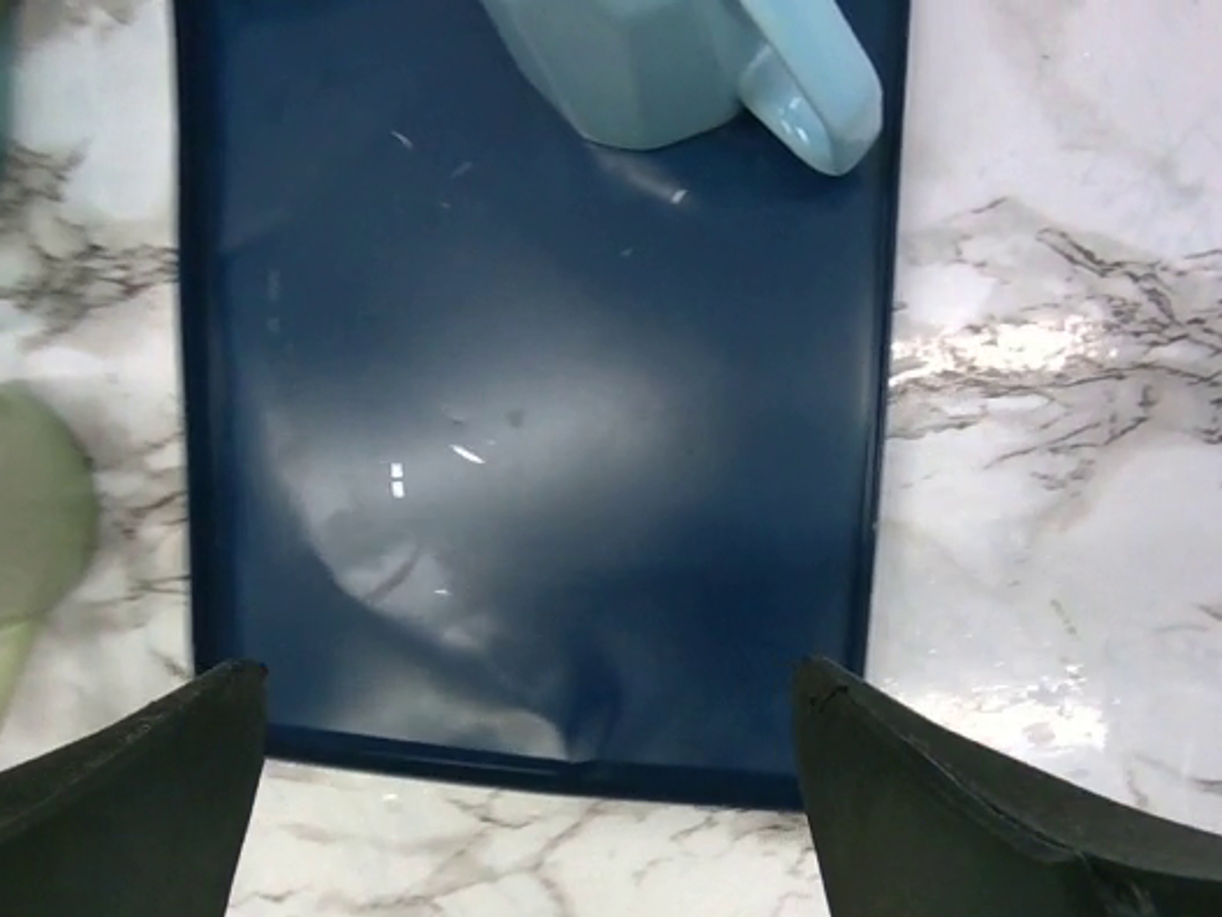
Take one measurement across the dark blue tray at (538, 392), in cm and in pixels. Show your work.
Physical span ≈ 21.5 cm
Opposite edges: (188, 402), (880, 402)
Apparent span = 880 - 188 = 692 px
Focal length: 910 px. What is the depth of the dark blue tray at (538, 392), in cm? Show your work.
Depth = focal length × physical span / apparent span = 910 × 21.5 / 692 = 28.3 cm
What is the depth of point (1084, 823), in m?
0.078
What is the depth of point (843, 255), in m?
0.253
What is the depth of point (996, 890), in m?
0.078
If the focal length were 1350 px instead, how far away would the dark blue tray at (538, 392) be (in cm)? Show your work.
Depth = focal length × physical span / apparent span = 1350 × 21.5 / 692 = 41.9 cm
